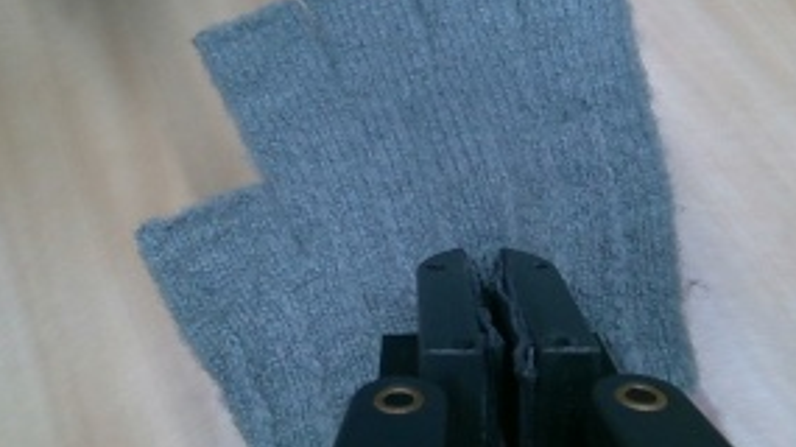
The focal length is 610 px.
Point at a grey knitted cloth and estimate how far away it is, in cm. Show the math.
Location: (431, 88)
Endpoints: (155, 273), (658, 145)
Apparent span = √((658 - 155)² + (273 - 145)²) = 519 px
True span ≈ 8.9 cm
Distance from the camera = focal length × true span / apparent span = 610 × 8.9 / 519 = 10.5 cm
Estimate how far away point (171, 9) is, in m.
0.203
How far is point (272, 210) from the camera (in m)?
0.104
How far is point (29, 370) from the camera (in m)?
0.167
